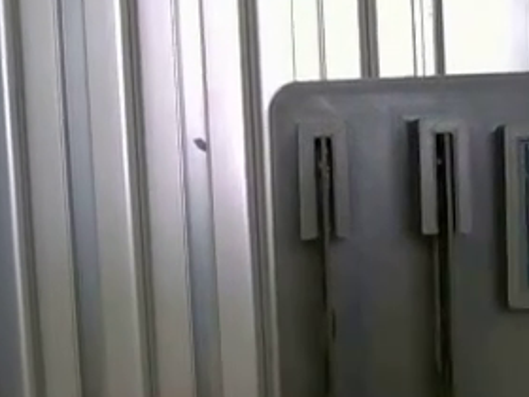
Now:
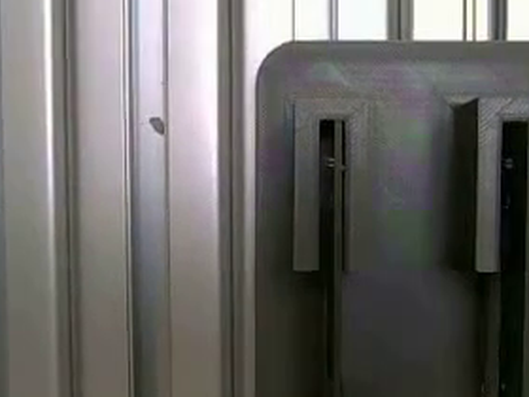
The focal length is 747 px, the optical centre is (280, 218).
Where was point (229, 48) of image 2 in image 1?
[250, 88]
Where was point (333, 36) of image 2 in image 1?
[322, 77]
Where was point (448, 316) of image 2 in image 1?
[410, 268]
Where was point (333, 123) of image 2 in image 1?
[321, 140]
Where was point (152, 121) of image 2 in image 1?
[196, 141]
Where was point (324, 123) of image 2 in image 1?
[316, 139]
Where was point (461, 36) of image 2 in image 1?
[413, 72]
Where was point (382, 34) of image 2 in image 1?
[357, 74]
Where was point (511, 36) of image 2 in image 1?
[447, 71]
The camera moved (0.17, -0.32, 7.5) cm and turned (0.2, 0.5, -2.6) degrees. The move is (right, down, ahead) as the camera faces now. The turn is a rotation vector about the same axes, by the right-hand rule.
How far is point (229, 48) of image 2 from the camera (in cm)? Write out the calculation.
Same point in image 1: (250, 88)
Lens distortion: small
With the camera's turn undone = (250, 88) rotated by (-0.2, -0.5, 2.6) degrees = (249, 89)
Shift in y = 89 − 48 = 41 px
Pixels from centre = 89 − 218 = -129 px
Depth = (focal length × move down − pixels from centre × move ahead) / shift = (747 × (-0.32) − (-129) × 7.5) / 41 = (-239.04 − (-967.5)) / 41 = 728.46 / 41 = 17.8 cm
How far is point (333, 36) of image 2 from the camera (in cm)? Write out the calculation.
Same point in image 1: (322, 77)
Lens distortion: small
With the camera's turn undone = (322, 77) rotated by (-0.2, -0.5, 2.6) degrees = (322, 82)
Shift in y = 82 − 36 = 46 px
Pixels from centre = 82 − 218 = -136 px
Depth = (focal length × move down − pixels from centre × move ahead) / shift = (747 × (-0.32) − (-136) × 7.5) / 46 = (-239.04 − (-1020)) / 46 = 780.96 / 46 = 17.0 cm
